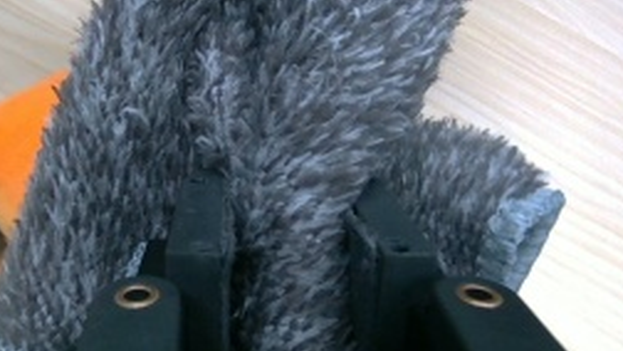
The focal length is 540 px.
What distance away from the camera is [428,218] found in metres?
0.107

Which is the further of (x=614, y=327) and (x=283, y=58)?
(x=614, y=327)

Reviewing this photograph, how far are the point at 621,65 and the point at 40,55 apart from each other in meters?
0.339

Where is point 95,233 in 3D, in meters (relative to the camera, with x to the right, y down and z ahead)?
(-0.036, 0.010, 0.086)

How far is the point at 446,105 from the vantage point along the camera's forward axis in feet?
0.990

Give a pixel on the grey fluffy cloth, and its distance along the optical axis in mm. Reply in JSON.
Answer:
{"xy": [290, 28], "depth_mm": 89}

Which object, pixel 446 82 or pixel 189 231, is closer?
pixel 189 231

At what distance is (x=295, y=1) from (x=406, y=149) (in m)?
0.039

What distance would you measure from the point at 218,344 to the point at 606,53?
1.188 feet

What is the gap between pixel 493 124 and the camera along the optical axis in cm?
30.5

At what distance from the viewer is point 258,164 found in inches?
3.48

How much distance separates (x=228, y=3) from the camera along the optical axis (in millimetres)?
93

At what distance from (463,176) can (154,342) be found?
0.069 meters

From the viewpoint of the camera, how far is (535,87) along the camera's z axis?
1.076 ft

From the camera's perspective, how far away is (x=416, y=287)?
0.257ft

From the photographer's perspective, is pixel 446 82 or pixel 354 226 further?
pixel 446 82

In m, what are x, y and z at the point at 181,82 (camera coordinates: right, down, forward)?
(-0.022, -0.016, 0.091)

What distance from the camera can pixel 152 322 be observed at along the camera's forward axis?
6.2 cm
